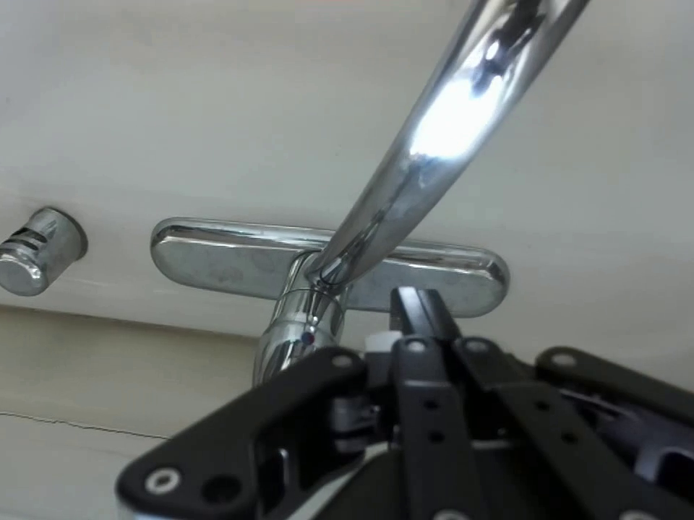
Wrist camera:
### Point (419, 162) closer than 10 inches to the lens?
A. Yes
B. No
A.

### Point (37, 412) closer than 13 inches to the lens?
A. No
B. Yes
A.

### Point (112, 228) closer than 38 inches to the lens?
A. Yes
B. No
A.

### Point (603, 393) closer than 2 inches to the lens?
A. Yes
B. No
B.

